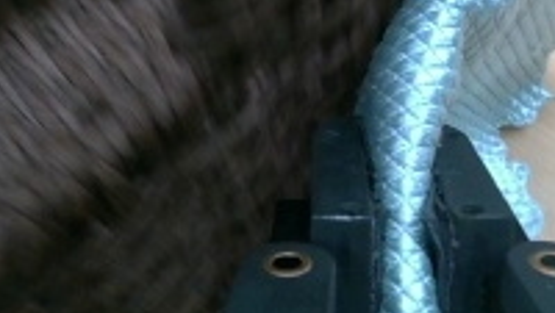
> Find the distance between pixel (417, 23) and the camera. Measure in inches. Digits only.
3.8
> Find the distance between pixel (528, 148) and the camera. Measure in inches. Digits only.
5.8
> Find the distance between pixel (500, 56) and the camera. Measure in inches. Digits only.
4.7
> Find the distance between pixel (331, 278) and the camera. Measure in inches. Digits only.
2.7
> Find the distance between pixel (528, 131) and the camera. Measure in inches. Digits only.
5.9
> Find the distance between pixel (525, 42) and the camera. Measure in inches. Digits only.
4.8
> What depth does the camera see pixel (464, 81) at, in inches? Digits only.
4.6
